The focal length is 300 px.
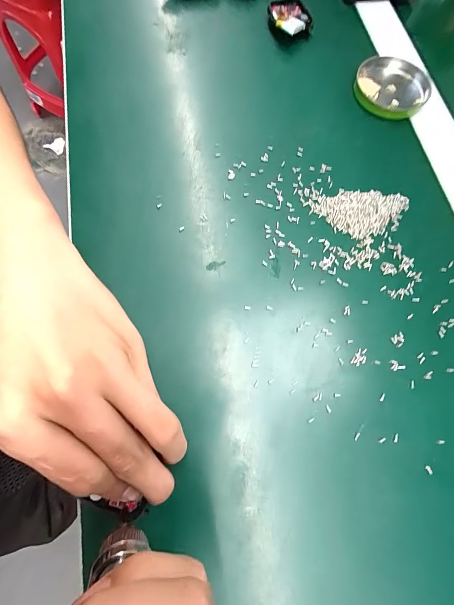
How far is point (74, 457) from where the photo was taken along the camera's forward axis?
0.424 ft

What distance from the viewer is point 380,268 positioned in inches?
8.85

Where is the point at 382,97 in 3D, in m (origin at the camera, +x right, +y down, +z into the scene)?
(0.146, -0.194, 0.287)

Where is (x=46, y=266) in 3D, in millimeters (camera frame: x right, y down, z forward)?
(-88, -18, 148)

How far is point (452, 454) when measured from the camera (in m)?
0.186

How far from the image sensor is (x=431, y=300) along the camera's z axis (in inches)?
8.56

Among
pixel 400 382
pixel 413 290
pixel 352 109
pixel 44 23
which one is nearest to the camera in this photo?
pixel 400 382

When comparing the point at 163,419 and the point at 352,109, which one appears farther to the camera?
the point at 352,109

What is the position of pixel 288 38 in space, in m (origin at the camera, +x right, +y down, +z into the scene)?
(0.059, -0.250, 0.288)

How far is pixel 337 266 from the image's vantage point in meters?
0.224

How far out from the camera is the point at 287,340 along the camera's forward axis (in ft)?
0.673

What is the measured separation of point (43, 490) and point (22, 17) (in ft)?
3.644

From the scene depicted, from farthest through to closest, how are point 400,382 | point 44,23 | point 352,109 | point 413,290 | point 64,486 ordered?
point 44,23 → point 352,109 → point 413,290 → point 400,382 → point 64,486

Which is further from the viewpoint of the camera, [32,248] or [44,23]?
[44,23]

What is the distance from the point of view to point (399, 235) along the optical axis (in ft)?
0.766

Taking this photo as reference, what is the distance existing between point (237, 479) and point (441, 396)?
0.141 metres

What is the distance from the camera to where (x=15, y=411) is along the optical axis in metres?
0.118

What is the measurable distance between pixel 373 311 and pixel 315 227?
0.076 m

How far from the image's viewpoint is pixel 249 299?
0.701 ft

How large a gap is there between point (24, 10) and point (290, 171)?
1.009 metres

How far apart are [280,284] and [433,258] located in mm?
119

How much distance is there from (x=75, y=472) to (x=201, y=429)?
0.082 metres

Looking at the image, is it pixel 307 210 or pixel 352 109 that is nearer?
pixel 307 210
